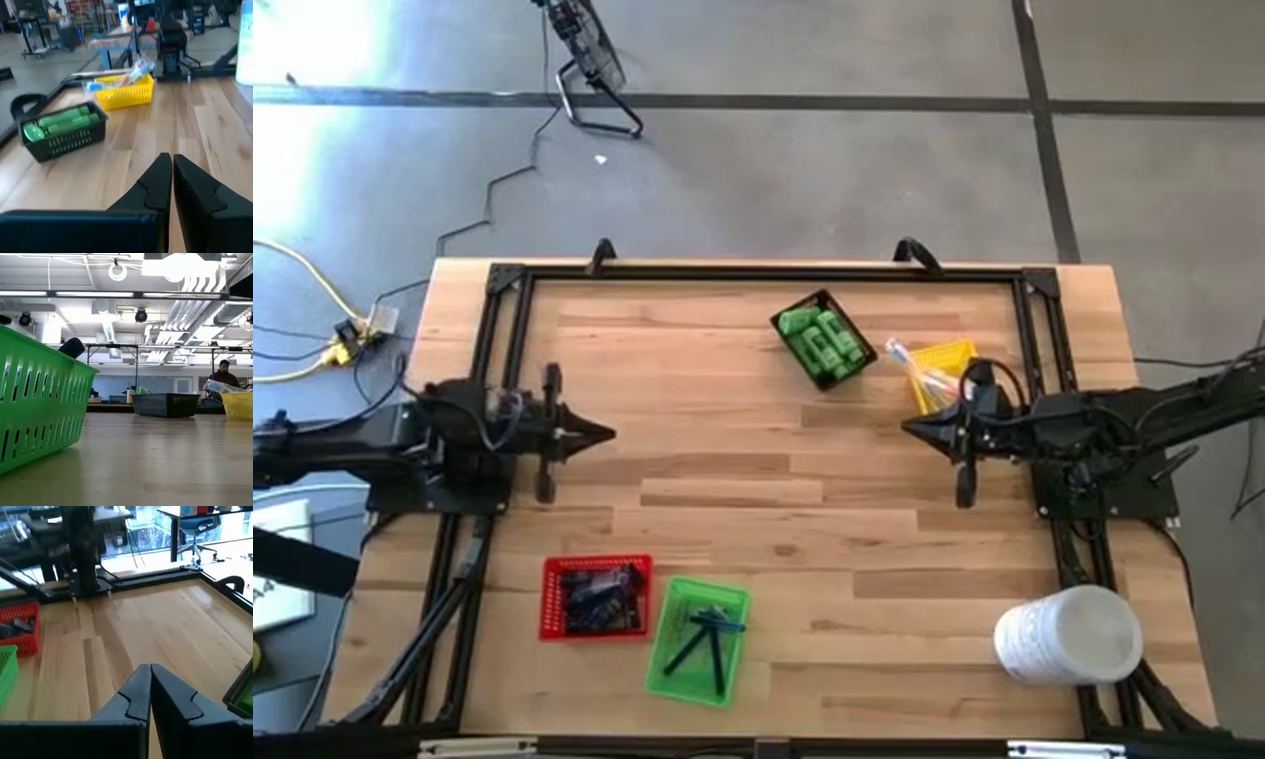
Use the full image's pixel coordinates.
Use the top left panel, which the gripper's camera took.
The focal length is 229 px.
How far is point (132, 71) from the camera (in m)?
0.63
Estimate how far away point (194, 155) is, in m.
0.39
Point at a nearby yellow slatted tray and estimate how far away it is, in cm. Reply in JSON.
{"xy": [128, 94], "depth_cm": 57.1}
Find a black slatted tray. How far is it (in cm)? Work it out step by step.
Location: (68, 143)
Opposite edges: (21, 141), (105, 123)
Size in pixels = √((105 - 21)² + (141 - 123)²) = 86 px
True size ≈ 14.6 cm
Depth = focal length · true size / size in pixels = 229 · 14.6 / 86 = 38.9 cm
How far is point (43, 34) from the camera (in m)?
5.09
